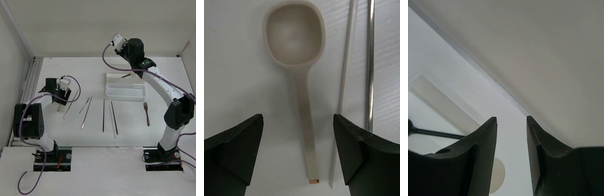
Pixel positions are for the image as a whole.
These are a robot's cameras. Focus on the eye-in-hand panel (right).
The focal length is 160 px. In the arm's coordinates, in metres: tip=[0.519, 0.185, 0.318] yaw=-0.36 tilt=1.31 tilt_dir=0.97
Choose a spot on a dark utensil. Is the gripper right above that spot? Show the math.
Dark utensil: at (410, 128)
Where the gripper would land: (429, 142)
Offset right in the image ≈ -0.043 m
Offset up in the image ≈ 0.023 m
Image right, in the arm's axes = (cos(yaw), sin(yaw)) = (cos(-0.36), sin(-0.36)) = (0.936, -0.352)
Image up, in the arm's axes = (-sin(yaw), cos(yaw)) = (0.352, 0.936)
Move = offset right × image right + offset up × image up = -0.043 × (0.936, -0.352) + 0.023 × (0.352, 0.936) = (-0.032, 0.037) m
New position = tip + move = (0.519, 0.185) + (-0.032, 0.037) = (0.487, 0.222) m
Distance to move = √((-0.032)² + 0.037²) = 0.049 m
Lined up (within 0.02 m)? 0.049 ≥ 0.02, so no
